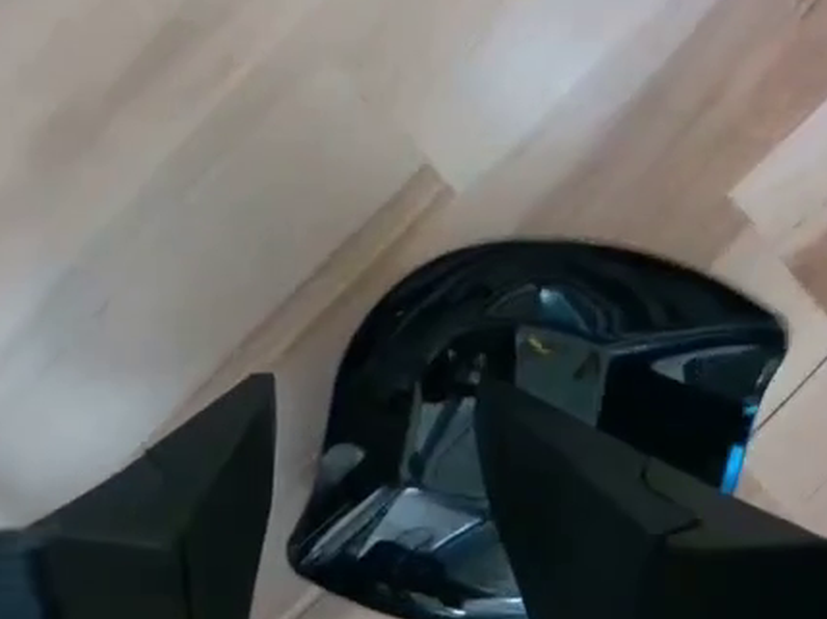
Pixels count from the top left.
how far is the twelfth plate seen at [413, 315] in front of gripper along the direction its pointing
3.5 centimetres

